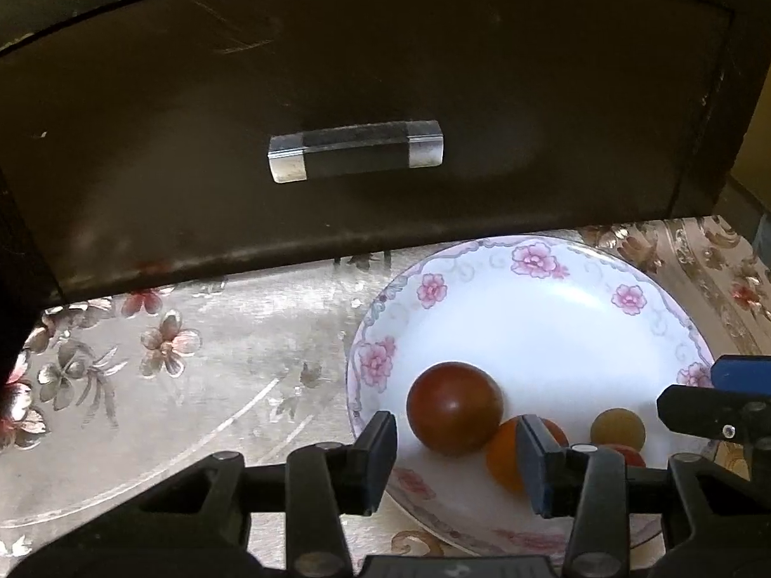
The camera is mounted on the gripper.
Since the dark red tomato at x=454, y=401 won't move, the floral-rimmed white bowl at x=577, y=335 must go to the left in the image to meet it.
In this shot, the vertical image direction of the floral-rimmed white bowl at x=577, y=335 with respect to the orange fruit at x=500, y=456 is up.
